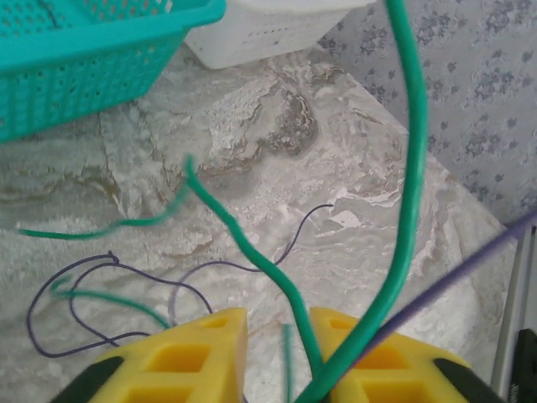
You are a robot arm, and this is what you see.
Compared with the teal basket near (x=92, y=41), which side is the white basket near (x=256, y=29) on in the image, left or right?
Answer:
Right.
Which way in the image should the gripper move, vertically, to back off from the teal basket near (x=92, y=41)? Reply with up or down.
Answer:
Down.
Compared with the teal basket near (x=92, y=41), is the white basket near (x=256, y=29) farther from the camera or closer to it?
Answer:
Farther.
